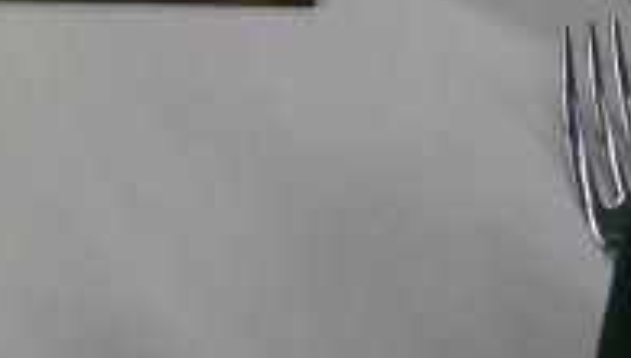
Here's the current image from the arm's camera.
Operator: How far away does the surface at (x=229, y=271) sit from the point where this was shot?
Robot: The camera is 15.3 cm from the surface at (x=229, y=271).
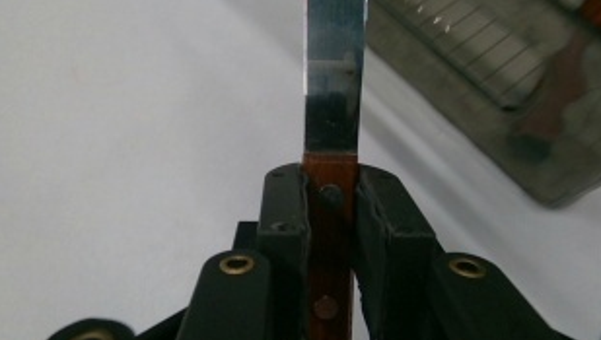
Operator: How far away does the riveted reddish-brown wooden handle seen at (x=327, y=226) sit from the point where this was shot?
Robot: The camera is 9.2 cm from the riveted reddish-brown wooden handle seen at (x=327, y=226).
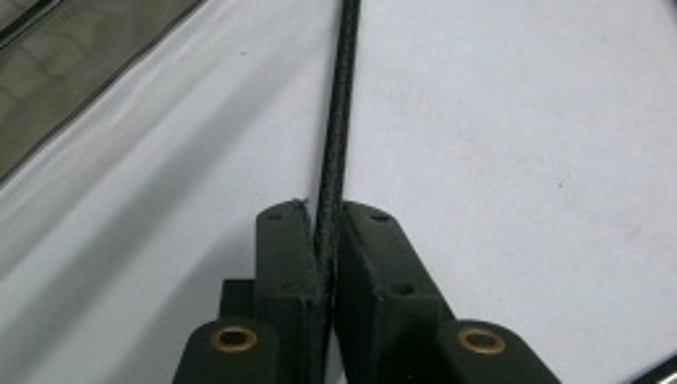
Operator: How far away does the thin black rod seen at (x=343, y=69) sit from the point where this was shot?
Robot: The camera is 14.3 cm from the thin black rod seen at (x=343, y=69).
